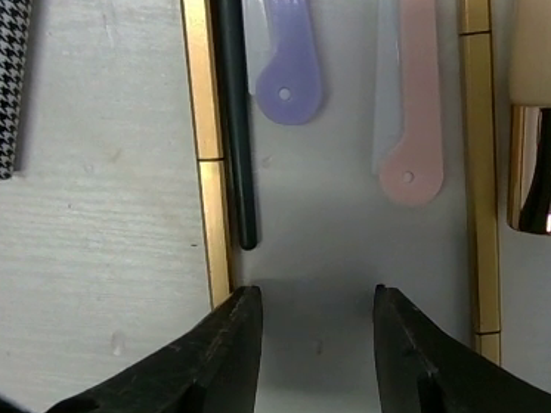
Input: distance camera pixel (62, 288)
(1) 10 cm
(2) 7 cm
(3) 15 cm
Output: 3
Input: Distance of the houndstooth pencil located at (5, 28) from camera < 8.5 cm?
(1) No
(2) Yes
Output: 1
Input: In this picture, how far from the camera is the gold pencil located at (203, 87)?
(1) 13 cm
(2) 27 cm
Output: 1
